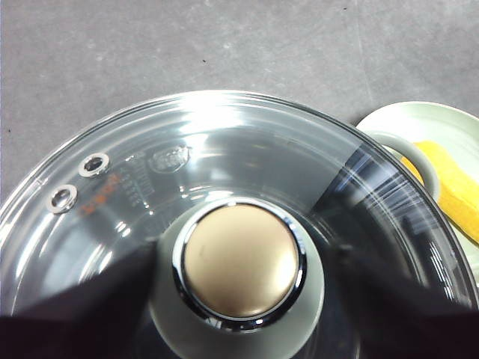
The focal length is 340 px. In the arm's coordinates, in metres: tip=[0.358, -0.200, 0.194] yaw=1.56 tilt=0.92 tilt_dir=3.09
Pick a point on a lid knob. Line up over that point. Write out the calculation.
Lid knob: at (241, 263)
Going straight down, the gripper lands at: (244, 248)
Gap right in the picture ≈ -0.002 m
Gap up in the picture ≈ -0.011 m
Picture right, in the arm's axes = (cos(yaw), sin(yaw)) = (cos(1.56), sin(1.56)) = (0.011, 1.000)
Picture up, in the arm's axes = (-sin(yaw), cos(yaw)) = (-1.000, 0.011)
Move = gap right × picture right + gap up × picture up = -0.002 × (0.011, 1.000) + (-0.011) × (-1.000, 0.011) = (0.011, -0.002) m
Target = tip + move = (0.358, -0.200) + (0.011, -0.002) = (0.369, -0.202) m
Length of the move = √(0.011² + (-0.002)²) = 0.011 m
Already lined up (within 0.02 m)? 0.011 < 0.02, so yes
